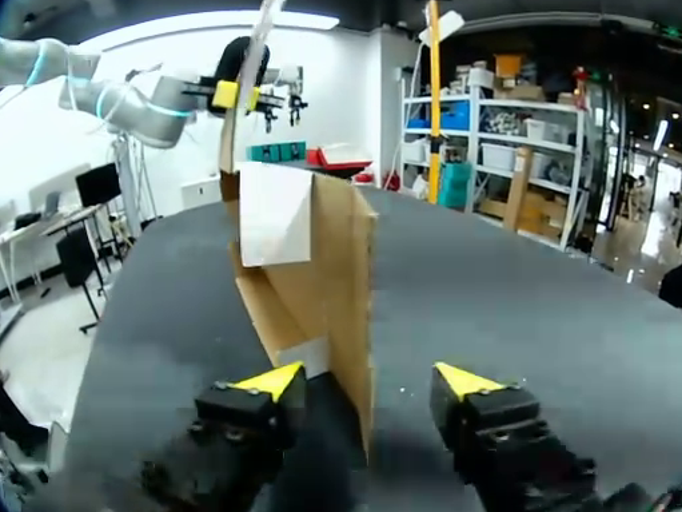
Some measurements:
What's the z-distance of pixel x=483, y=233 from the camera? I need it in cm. 47.8 cm, roughly.
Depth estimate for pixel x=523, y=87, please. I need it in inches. That's 68.7 in.
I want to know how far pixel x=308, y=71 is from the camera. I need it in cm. I'd say 287.2 cm.
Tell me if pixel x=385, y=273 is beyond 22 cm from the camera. Yes
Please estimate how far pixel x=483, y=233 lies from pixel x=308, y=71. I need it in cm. Close to 332.9 cm.
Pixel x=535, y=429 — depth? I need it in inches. I'd say 2.2 in.
